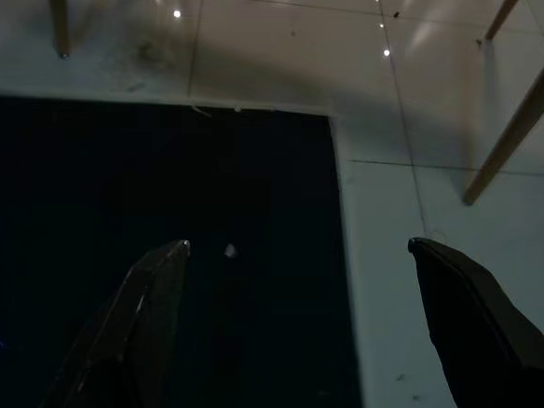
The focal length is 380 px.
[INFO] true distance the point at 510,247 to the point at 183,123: 80 centimetres
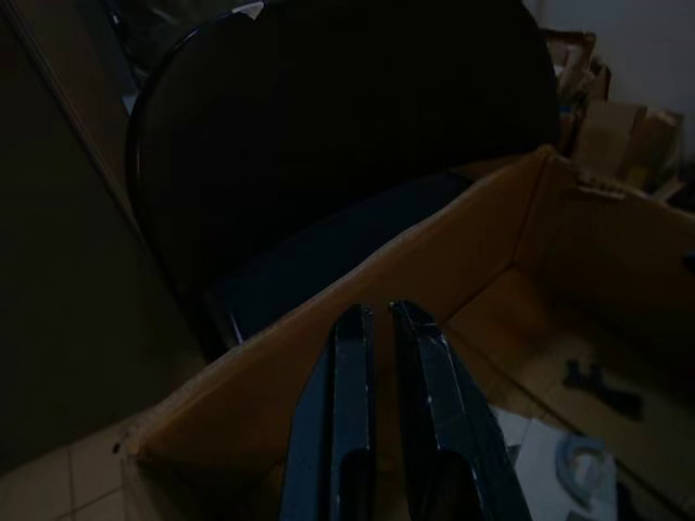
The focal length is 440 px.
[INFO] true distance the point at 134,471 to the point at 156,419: 3 centimetres
